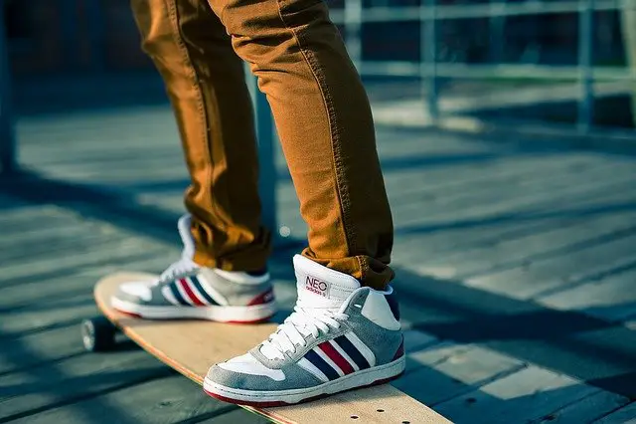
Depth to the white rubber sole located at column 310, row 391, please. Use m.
It's roughly 1.833 m from the lens.
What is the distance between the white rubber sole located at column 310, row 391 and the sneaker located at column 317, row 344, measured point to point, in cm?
6.7 cm
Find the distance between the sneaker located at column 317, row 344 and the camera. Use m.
The camera is 1.851 m from the sneaker located at column 317, row 344.
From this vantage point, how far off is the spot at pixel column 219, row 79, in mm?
It's 2113 mm away.
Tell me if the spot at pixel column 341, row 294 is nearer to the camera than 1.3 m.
nope
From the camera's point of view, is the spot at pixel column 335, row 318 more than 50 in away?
yep
